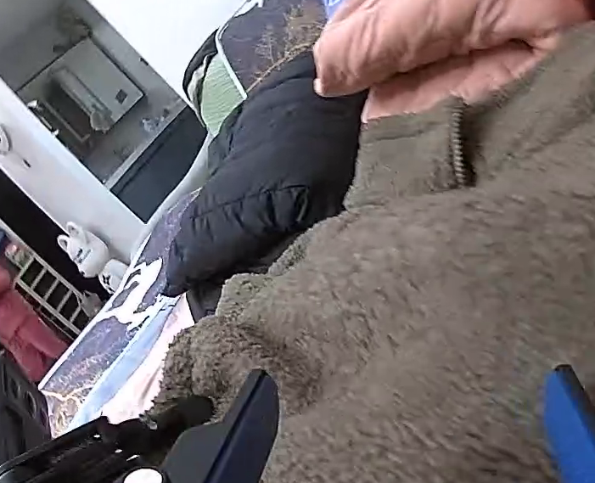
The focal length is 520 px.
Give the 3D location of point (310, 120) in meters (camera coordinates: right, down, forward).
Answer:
(0.010, -0.121, 0.518)

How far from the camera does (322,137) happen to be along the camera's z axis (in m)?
0.497

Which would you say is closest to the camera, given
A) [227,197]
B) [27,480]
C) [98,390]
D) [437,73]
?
[27,480]

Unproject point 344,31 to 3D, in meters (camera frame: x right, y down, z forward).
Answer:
(0.033, -0.175, 0.413)

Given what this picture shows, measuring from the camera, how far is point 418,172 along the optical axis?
333 millimetres

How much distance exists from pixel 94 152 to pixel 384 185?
3.981m

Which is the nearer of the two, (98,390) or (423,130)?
(423,130)

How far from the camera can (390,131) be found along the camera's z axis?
1.249ft

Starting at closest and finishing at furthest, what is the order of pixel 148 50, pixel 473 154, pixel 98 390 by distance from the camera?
pixel 473 154, pixel 98 390, pixel 148 50

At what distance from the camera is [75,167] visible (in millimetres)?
3261

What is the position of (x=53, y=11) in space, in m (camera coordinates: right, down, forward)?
(-2.163, -1.877, 3.779)

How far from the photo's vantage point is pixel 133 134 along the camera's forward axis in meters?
4.116

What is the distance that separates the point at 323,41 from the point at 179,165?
11.212 feet

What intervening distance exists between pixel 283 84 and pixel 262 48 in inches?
41.82

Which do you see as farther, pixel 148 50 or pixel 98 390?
pixel 148 50

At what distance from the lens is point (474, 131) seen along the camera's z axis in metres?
0.317

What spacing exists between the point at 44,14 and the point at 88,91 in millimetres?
813

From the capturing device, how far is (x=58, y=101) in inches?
148.58

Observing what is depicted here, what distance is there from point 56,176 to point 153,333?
2.938m

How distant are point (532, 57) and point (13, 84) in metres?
4.083

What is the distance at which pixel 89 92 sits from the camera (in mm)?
3925

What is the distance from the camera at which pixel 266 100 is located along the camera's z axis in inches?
23.86
